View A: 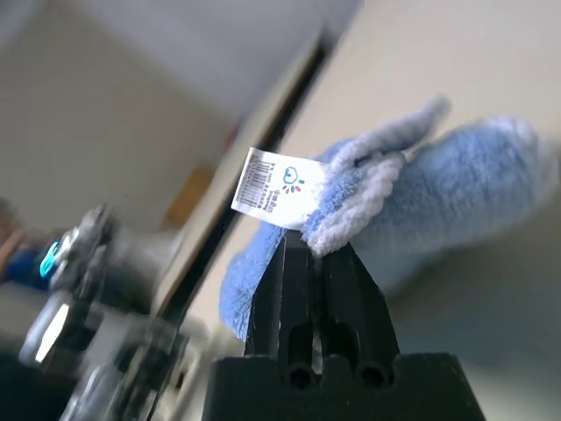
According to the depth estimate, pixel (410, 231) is 4.6 inches from the camera.
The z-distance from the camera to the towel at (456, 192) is 4.5 inches.
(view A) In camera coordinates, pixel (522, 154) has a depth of 4.3 inches.
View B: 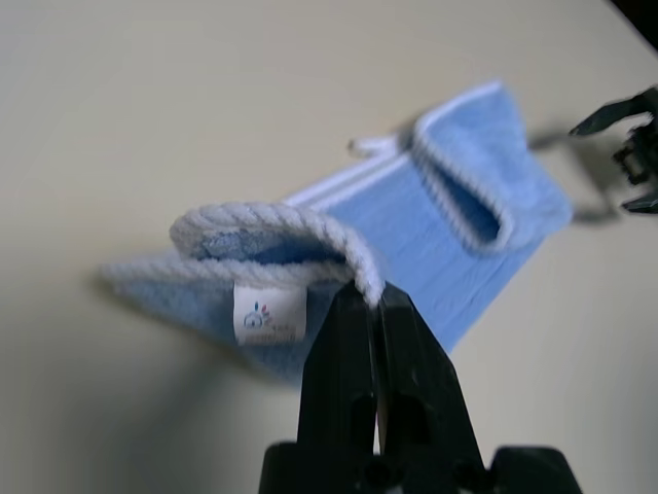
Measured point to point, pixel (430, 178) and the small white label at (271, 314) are 6.9 inches apart.
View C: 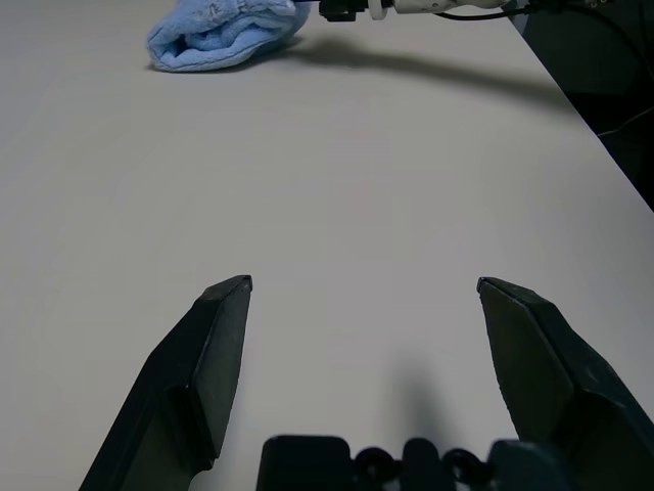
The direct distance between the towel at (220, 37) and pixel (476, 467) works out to 17.1 inches.
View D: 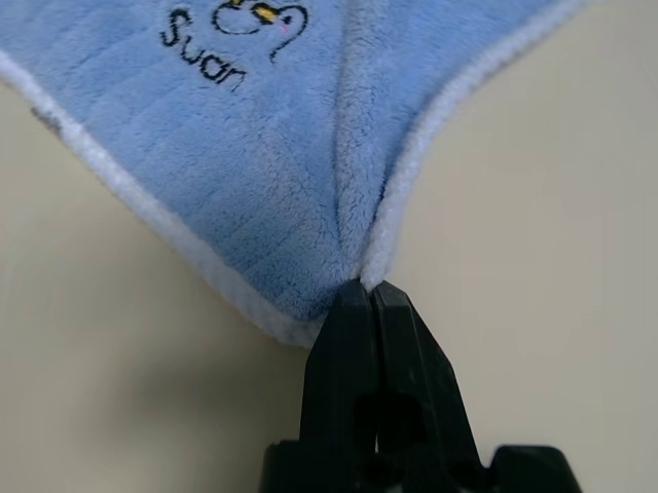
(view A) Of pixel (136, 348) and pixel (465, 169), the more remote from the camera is pixel (136, 348).
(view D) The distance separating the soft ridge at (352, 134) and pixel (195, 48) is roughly 2.3 inches.
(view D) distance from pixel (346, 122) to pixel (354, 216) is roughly 1.2 inches
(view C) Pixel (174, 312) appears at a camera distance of 7.7 inches.
